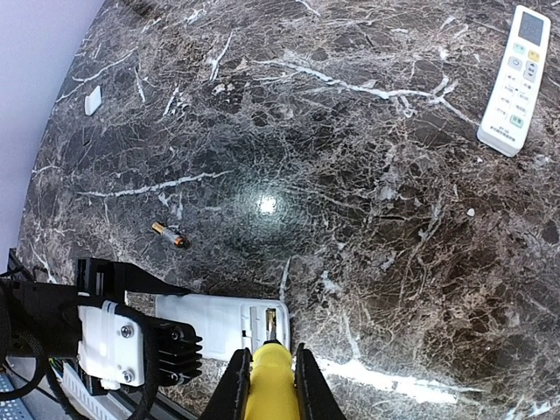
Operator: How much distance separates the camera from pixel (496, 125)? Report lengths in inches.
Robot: 6.4
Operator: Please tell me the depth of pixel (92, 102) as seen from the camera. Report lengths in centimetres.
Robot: 41.7
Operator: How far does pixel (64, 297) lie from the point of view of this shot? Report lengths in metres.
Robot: 0.166
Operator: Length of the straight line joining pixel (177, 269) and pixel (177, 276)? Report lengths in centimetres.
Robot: 0.7
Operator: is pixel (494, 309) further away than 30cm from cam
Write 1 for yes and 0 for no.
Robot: 0
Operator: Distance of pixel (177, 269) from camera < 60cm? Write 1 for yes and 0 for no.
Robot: 1
